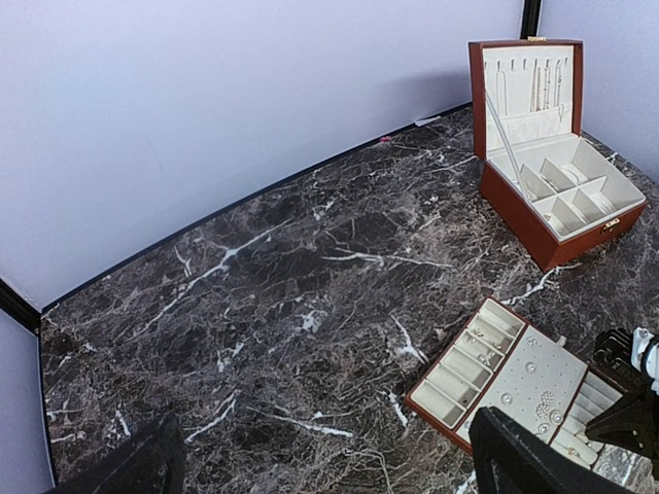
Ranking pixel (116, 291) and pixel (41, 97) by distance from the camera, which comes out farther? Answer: pixel (116, 291)
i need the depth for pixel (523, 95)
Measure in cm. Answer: 44.4 centimetres
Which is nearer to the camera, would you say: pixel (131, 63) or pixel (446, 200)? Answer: pixel (131, 63)
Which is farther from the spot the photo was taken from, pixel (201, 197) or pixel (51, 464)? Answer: pixel (201, 197)
